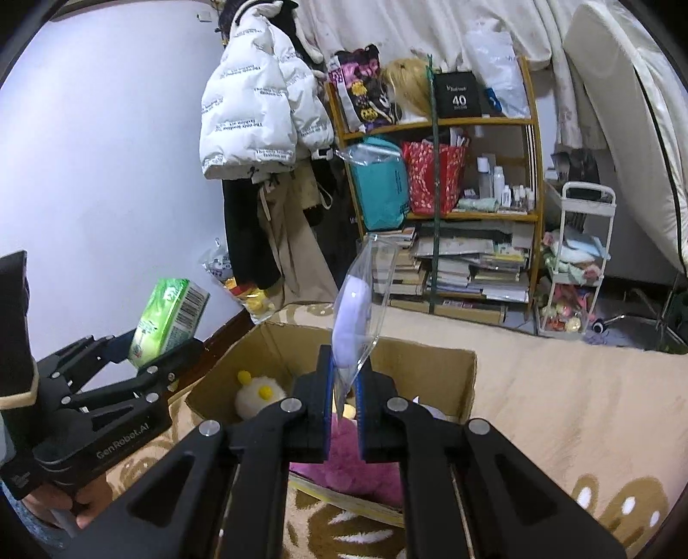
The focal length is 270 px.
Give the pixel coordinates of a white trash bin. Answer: I can't find the white trash bin in this picture.
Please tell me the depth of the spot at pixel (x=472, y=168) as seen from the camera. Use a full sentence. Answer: Measured from the camera, the spot at pixel (x=472, y=168) is 874 mm away.
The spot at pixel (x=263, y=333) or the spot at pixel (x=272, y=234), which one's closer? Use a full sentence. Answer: Of the spot at pixel (x=272, y=234) and the spot at pixel (x=263, y=333), nearest the camera position is the spot at pixel (x=263, y=333).
